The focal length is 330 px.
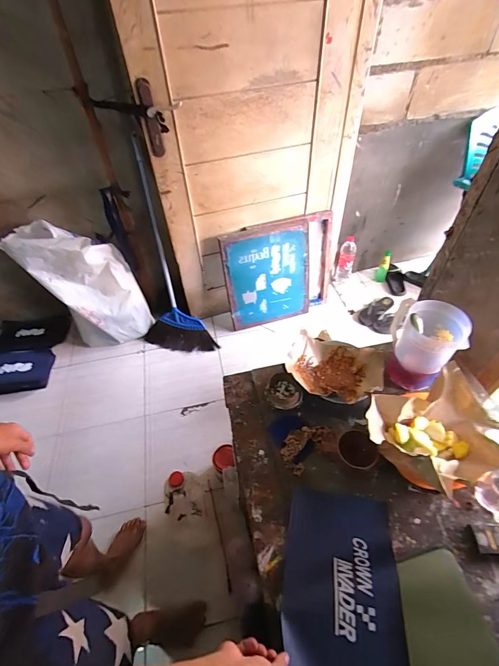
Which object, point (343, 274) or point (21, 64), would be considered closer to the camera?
point (21, 64)

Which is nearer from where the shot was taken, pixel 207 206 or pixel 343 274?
pixel 207 206

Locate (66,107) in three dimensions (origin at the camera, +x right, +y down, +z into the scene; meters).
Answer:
(-0.720, -0.889, 1.282)

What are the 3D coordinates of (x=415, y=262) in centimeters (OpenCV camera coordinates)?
(120.1, -50.8, 235.2)

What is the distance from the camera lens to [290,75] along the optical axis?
4.243 feet

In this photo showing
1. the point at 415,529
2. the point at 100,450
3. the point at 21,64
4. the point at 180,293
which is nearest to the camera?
the point at 415,529

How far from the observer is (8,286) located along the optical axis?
6.321 feet

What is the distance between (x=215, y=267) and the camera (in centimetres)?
181.8

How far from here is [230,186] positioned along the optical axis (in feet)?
4.98

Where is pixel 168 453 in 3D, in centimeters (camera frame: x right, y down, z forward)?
(-37.7, 56.2, 151.9)

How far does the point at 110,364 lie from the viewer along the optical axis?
1904 mm

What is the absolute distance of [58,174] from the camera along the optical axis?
61.08 inches

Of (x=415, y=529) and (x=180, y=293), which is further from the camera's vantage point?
(x=180, y=293)

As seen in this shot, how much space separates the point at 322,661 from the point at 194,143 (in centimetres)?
161.3

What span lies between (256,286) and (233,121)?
2.626ft

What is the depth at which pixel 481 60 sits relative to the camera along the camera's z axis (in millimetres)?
1536

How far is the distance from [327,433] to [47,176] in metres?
1.73

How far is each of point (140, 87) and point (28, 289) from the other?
4.503 feet

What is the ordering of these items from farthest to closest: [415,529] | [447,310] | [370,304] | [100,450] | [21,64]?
[370,304]
[100,450]
[21,64]
[447,310]
[415,529]

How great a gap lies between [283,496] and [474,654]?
37.7cm

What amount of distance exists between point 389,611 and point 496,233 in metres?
0.84

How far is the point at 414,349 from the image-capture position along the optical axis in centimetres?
78.0

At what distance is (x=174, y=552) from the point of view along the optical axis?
1.22m
